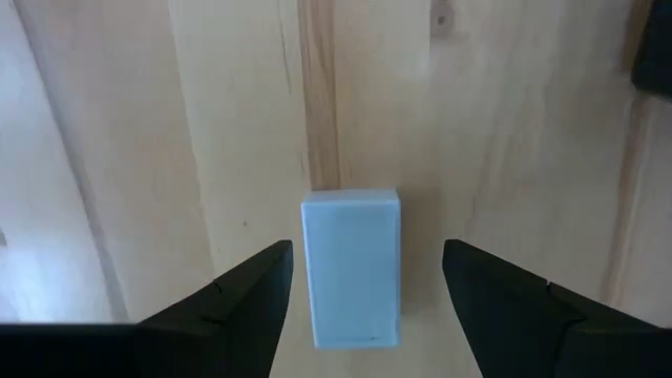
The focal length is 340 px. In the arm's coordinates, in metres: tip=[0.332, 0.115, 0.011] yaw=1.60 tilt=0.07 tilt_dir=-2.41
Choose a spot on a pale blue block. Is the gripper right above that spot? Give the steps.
Pale blue block: pixel (352, 267)
Spot straight below the gripper: (369, 236)
Error right in the image ≈ -0.006 m
Error up in the image ≈ -0.012 m
Image right, in the arm's axes = (cos(yaw), sin(yaw)) = (cos(1.60), sin(1.60)) = (-0.029, 1.000)
Image up, in the arm's axes = (-sin(yaw), cos(yaw)) = (-1.000, -0.029)
Move = error right * image right + error up * image up = -0.006 * (-0.029, 1.000) + (-0.012) * (-1.000, -0.029) = (0.012, -0.006) m
Goal = tip + move = (0.332, 0.115) + (0.012, -0.006) = (0.344, 0.109) m
Distance to move = sqrt(0.012^2 + (-0.006)^2) = 0.013 m
Lined up (within 0.02 m)? 0.013 < 0.02, so yes
